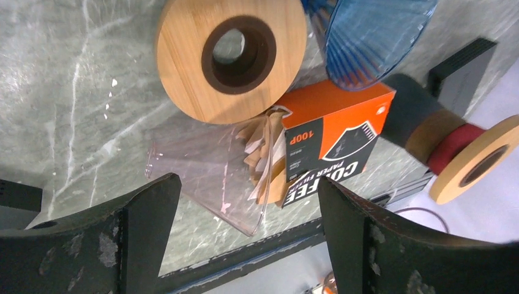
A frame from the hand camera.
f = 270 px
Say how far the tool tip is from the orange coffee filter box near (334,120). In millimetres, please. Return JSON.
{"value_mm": 140}
